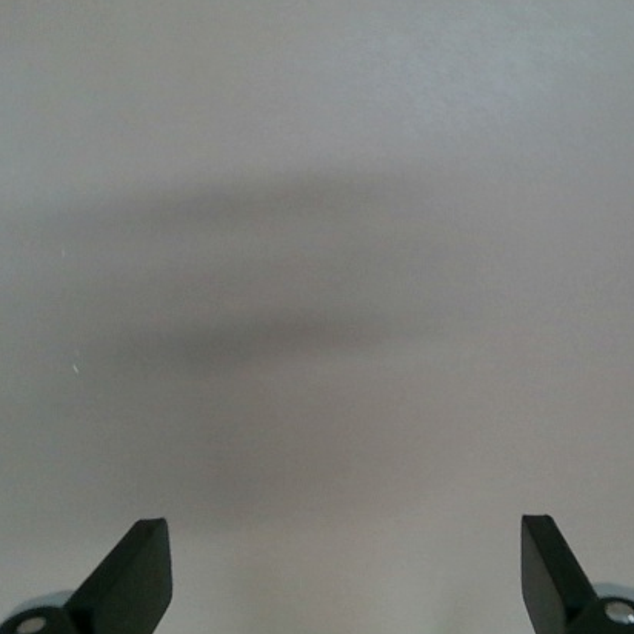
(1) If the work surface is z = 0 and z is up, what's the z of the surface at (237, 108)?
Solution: Relative to the work surface, the height of the surface at (237, 108) is 0.0 cm.
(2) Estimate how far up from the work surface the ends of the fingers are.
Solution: To bring its tips level with the work surface, the hand must descend 32.1 cm.
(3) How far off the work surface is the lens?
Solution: The camera is 46.0 cm above the work surface.
